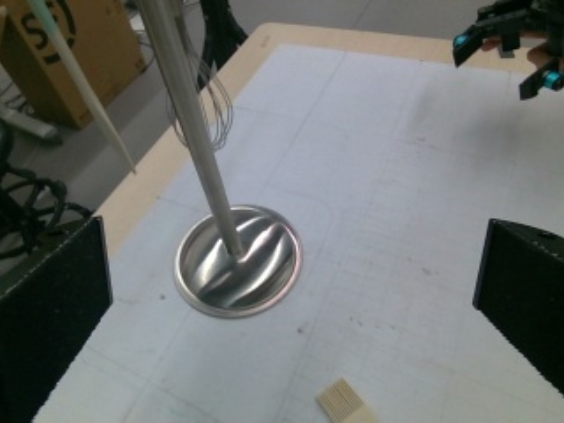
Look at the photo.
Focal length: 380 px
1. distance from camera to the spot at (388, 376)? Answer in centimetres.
About 34.9 cm.
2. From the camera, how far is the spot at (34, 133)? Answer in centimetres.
About 155.2 cm.
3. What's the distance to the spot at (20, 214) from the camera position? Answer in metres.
About 1.172 m.
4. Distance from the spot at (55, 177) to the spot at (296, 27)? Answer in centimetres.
About 119.4 cm.
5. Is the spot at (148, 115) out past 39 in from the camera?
Yes.
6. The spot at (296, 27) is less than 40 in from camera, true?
Yes.
